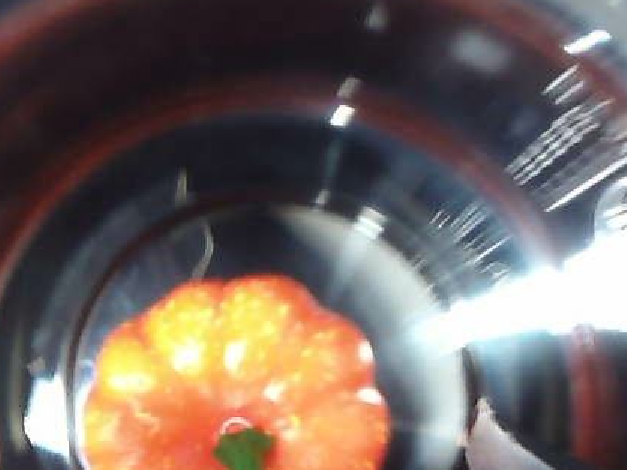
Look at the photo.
[request] How big is the gap between the gripper tips and the orange pumpkin at 234,376?
[reply] Roughly 2.3 cm.
